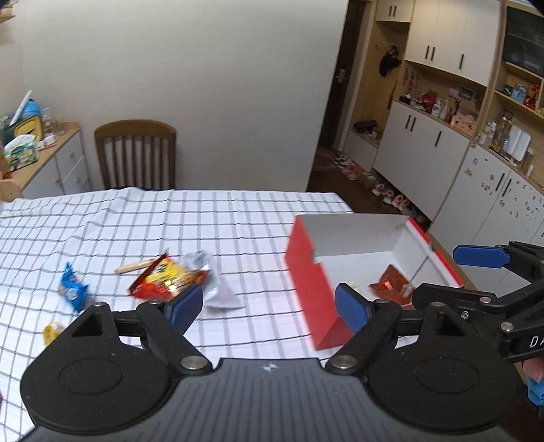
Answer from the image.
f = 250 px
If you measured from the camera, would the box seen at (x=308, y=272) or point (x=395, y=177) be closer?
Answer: The box seen at (x=308, y=272)
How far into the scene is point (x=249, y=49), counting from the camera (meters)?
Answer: 0.987 m
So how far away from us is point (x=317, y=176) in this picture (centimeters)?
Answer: 262.9 cm
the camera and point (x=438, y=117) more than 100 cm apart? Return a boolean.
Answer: True
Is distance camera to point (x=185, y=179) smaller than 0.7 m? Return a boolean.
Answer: False
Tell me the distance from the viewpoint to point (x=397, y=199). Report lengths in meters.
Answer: 2.320 m
